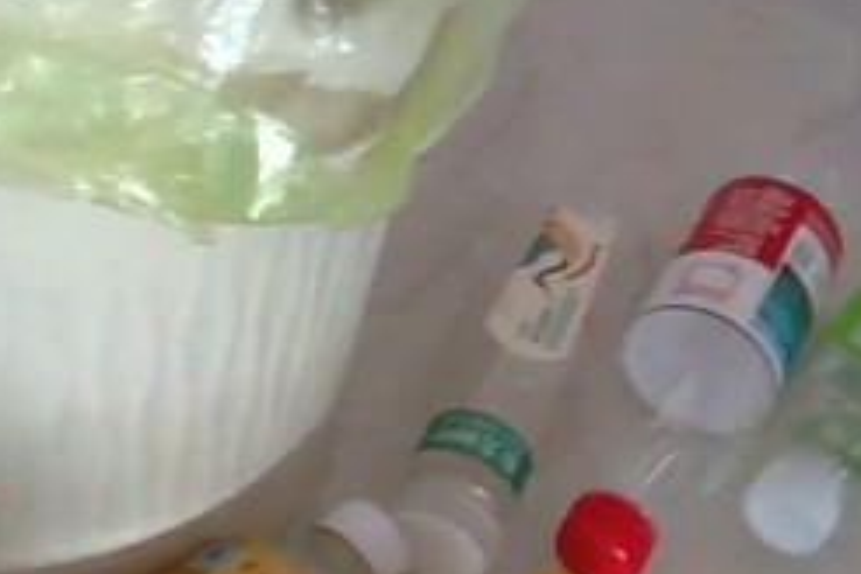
- In a horizontally flipped copy of this photo, is the red-and-white bottle at pixel (x=736, y=299) to the right or left of the loose red cap at pixel (x=603, y=544)?
= left
- From the viewpoint of someone facing the lens, which side is the loose red cap at pixel (x=603, y=544) on when compared to the red-and-white bottle at pixel (x=736, y=299), right or left?
= right
